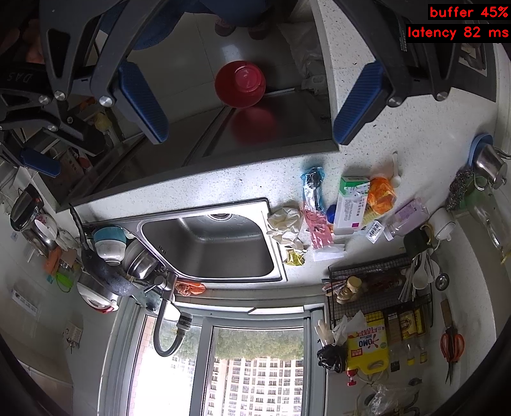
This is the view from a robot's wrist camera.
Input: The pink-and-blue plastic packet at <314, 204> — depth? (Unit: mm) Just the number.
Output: 387
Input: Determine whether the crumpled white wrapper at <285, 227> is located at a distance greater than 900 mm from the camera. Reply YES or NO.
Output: NO
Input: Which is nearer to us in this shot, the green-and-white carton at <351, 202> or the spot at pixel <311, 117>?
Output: green-and-white carton at <351, 202>
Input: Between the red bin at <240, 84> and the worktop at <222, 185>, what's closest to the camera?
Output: worktop
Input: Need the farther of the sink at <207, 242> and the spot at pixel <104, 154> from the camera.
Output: spot at pixel <104, 154>
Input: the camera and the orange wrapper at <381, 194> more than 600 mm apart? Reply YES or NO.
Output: NO
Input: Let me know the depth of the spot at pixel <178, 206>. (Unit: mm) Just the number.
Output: 448
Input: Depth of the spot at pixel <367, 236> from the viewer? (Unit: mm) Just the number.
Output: 469
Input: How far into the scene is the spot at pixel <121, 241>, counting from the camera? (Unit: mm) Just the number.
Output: 557
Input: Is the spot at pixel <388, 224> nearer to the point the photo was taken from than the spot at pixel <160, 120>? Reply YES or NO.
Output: NO
